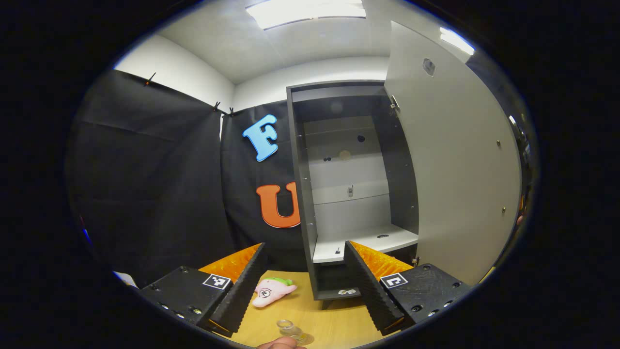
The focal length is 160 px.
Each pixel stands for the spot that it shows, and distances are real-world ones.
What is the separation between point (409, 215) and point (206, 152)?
1.12 meters

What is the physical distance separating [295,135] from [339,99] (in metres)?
0.25

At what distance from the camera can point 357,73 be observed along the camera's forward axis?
1483mm

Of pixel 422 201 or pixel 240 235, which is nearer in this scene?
pixel 422 201

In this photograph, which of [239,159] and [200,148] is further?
[239,159]

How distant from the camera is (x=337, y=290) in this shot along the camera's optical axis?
39.8 cm

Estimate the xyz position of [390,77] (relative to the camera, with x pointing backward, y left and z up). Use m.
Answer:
(-0.377, -0.289, 0.391)

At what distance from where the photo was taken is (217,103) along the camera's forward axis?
940mm

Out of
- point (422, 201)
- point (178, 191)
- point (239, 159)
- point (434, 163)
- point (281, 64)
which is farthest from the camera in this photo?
point (281, 64)

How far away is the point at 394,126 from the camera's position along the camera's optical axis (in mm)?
479

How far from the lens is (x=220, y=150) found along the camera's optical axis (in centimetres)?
95.5

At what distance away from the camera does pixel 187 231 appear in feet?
1.88

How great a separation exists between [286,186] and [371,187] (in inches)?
18.26

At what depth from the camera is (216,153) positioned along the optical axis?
35.42 inches

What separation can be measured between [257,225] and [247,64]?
2.20 meters

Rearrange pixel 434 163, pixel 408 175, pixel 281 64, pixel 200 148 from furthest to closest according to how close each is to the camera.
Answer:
pixel 281 64 > pixel 200 148 > pixel 408 175 > pixel 434 163

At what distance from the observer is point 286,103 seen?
1016mm

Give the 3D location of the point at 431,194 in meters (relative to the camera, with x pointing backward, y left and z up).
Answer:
(-0.318, -0.332, -0.054)

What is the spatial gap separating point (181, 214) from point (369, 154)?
99.3 cm

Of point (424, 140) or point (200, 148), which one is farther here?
point (200, 148)

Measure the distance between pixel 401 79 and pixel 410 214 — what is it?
509 millimetres

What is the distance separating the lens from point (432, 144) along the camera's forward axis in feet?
0.95

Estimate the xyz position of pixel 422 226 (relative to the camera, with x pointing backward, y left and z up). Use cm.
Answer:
(-35.0, -34.3, -16.9)
